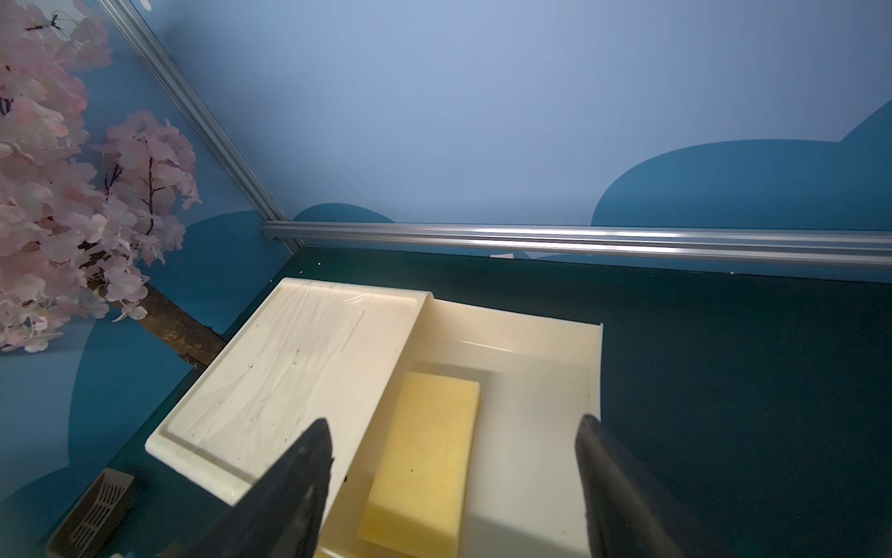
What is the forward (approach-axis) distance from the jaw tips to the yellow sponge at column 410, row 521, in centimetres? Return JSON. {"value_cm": 6.4}
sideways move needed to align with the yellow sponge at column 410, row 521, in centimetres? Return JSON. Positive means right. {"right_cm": -2.7}
